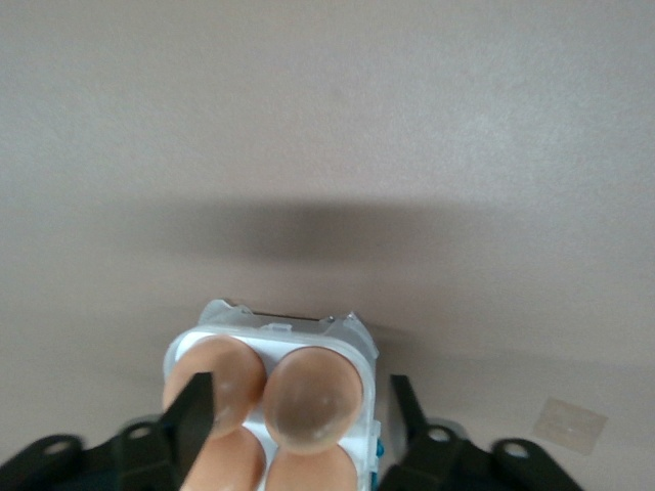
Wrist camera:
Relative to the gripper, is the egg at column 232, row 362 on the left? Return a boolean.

true

